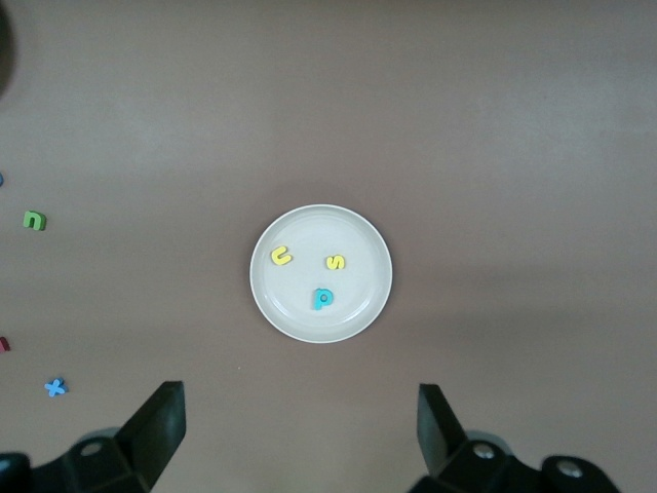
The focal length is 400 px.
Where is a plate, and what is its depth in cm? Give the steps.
Position in the image: (320, 276)
Endpoints: (249, 273), (391, 273)
Apparent size = 391 - 249 = 142 px
Real size: about 19.8 cm
Distance from the camera = focal length * real size / apparent size = 400 * 19.8 / 142 = 55.8 cm
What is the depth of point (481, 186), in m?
0.56
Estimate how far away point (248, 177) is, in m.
0.56
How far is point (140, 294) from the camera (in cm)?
57.9
